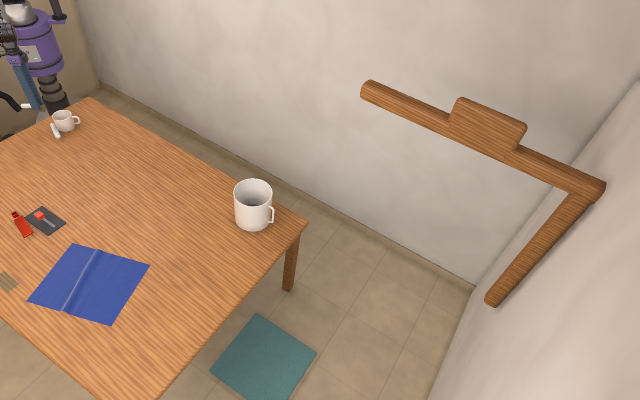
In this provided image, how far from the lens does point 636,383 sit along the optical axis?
69.7 centimetres

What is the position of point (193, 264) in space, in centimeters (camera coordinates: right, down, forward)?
(-59.7, 30.4, 199.5)

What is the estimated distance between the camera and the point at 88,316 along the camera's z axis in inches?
69.69

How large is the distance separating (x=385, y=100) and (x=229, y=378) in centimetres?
175.3

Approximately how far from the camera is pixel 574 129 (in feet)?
6.367

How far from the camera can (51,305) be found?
1782 mm

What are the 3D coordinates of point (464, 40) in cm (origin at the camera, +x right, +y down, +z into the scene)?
(67.0, -74.0, 196.2)

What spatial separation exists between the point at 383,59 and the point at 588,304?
160.1cm

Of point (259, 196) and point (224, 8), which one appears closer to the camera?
point (259, 196)

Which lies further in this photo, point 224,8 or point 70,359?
point 224,8

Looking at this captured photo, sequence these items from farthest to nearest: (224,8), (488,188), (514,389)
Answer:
(224,8), (488,188), (514,389)

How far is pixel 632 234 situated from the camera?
100.3 cm

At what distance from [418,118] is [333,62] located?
1033 millimetres

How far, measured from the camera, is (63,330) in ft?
5.646

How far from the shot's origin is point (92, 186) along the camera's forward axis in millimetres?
2231

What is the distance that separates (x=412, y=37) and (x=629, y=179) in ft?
4.023

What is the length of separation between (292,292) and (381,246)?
77.0 cm

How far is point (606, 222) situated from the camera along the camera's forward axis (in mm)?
1205

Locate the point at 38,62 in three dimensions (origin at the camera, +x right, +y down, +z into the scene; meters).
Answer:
(-1.847, -0.902, 2.774)

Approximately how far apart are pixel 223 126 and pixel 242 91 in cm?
46.0

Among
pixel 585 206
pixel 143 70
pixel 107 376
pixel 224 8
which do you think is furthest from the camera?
pixel 143 70

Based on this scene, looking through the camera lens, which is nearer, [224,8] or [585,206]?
[585,206]

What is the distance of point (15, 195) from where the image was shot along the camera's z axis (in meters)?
2.133
